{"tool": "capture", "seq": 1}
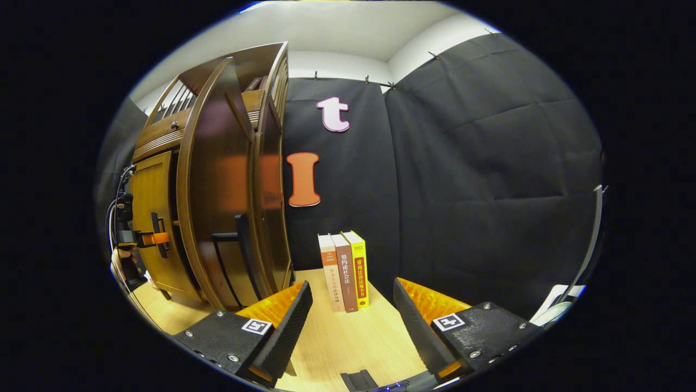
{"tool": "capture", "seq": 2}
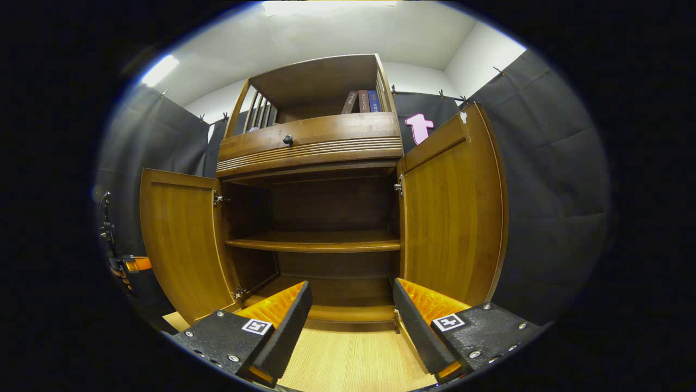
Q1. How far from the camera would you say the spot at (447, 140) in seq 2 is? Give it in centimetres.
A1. The distance from the camera to the spot at (447, 140) in seq 2 is 17.6 cm.

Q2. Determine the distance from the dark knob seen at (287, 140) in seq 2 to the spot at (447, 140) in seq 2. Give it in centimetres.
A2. The vector from the dark knob seen at (287, 140) in seq 2 to the spot at (447, 140) in seq 2 has a length of 35.0 cm.

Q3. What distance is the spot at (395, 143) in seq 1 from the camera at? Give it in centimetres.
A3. In camera coordinates, the spot at (395, 143) in seq 1 has a depth of 101.8 cm.

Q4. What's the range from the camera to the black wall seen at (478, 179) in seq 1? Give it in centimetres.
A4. From the lens, the black wall seen at (478, 179) in seq 1 is about 54.7 cm away.

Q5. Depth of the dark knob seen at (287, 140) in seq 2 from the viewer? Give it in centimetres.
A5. The dark knob seen at (287, 140) in seq 2 is at a depth of 38.3 cm.

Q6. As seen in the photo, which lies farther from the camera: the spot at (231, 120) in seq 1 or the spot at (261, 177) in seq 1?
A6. Of the spot at (231, 120) in seq 1 and the spot at (261, 177) in seq 1, the one with the larger depth is the spot at (261, 177) in seq 1.

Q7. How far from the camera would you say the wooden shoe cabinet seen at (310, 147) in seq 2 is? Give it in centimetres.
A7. Along the camera's viewing axis, the wooden shoe cabinet seen at (310, 147) in seq 2 is 39.3 cm out.

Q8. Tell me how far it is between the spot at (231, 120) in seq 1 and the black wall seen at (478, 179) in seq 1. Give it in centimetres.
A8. Straight-line distance, the spot at (231, 120) in seq 1 to the black wall seen at (478, 179) in seq 1: 77.5 cm.

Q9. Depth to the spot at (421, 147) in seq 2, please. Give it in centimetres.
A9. From where the picture was taken, the spot at (421, 147) in seq 2 is about 25.4 cm away.

